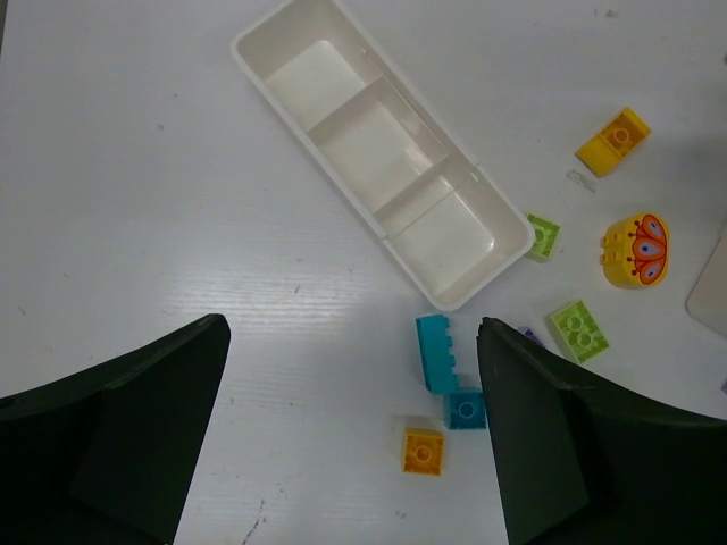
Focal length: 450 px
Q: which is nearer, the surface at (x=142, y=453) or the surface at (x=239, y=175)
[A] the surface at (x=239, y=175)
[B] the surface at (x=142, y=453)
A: B
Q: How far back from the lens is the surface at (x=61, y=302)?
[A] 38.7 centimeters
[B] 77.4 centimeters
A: A
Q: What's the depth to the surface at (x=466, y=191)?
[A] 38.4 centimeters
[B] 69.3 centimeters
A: A
